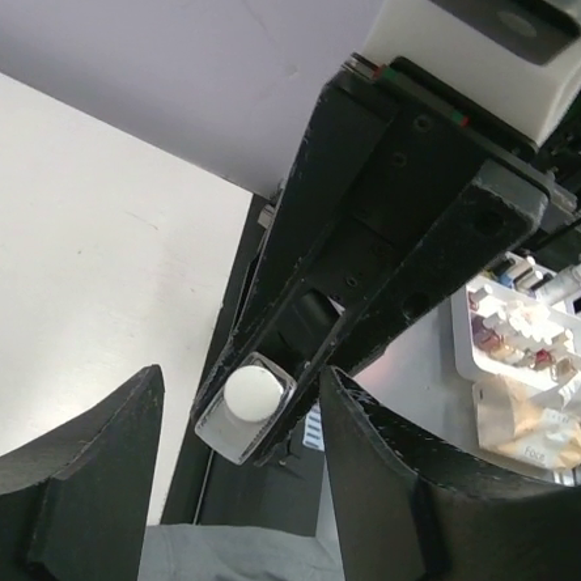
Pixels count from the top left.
Input: Viewing this image upside down (turned, not mirrored), which side of the small bottle at (x=573, y=279) is the white cap at (x=253, y=393) on, left or right?
Output: Right
Input: Suppose the picture is spun 180°: on which side of the white cap at (x=253, y=393) does the small bottle at (x=573, y=279) land, right or left?
Output: Left
Input: With a dark bar growing down from the image's top, would the white cap at (x=253, y=393) stay uncovered longer than the small bottle at (x=573, y=279)?
Output: Yes
Input: If this photo were converted to a disparity image with closer points shown lighter, which would be darker, the small bottle at (x=573, y=279) or the white cap at (x=253, y=393)?
Output: The small bottle
